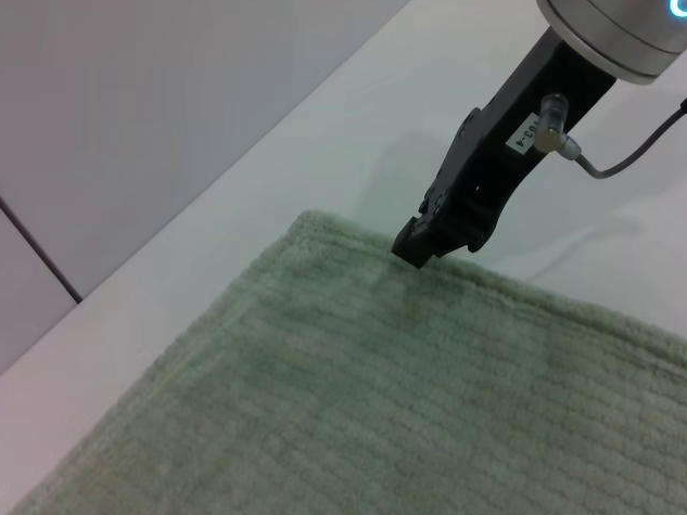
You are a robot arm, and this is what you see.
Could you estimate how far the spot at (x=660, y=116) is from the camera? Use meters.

0.42

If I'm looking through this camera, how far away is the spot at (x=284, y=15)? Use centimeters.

47

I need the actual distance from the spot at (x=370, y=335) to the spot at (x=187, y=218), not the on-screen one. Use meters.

0.18

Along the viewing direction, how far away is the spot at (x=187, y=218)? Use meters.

0.46

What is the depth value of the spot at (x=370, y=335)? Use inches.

14

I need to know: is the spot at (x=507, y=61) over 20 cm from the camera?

Yes.

